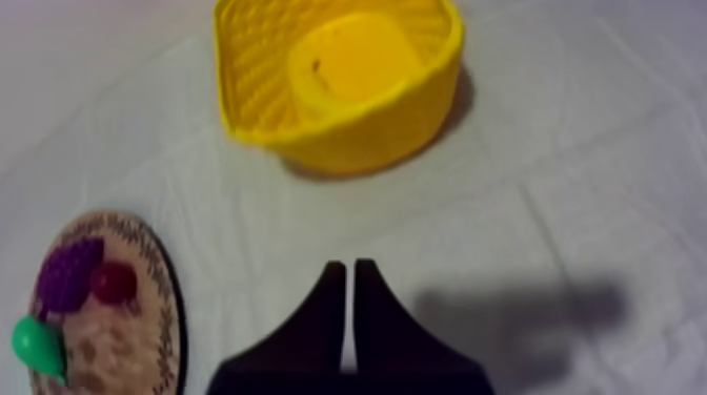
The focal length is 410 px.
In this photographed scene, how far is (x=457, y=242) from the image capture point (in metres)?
0.300

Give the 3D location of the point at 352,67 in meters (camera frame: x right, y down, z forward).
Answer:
(-0.012, -0.128, 0.386)

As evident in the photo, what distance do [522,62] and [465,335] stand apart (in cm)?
24.6

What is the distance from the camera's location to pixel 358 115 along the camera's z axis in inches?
9.43

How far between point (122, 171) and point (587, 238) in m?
0.491

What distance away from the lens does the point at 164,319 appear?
0.329m

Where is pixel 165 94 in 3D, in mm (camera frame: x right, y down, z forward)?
(-252, -132, 461)

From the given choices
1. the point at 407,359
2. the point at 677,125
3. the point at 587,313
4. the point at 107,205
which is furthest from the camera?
the point at 107,205

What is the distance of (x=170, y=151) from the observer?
0.418 m

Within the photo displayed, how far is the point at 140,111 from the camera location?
0.464 metres

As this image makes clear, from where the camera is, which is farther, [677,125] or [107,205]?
[107,205]

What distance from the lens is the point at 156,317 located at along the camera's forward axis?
335 millimetres

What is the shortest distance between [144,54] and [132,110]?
0.096 m

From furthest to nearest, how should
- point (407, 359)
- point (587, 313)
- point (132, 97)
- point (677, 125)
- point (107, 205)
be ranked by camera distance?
point (132, 97), point (107, 205), point (677, 125), point (587, 313), point (407, 359)

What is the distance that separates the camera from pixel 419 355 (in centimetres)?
7.5

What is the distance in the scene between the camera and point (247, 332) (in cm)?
31.7

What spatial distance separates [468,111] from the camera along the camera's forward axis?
1.111 ft

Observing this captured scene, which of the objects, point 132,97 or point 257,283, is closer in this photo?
point 257,283

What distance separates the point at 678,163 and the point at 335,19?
0.367 meters

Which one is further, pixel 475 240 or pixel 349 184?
pixel 349 184

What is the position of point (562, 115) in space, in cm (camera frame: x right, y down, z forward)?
(16.8, -7.1, 31.4)

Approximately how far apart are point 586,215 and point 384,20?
275 millimetres

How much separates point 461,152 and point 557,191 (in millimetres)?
84
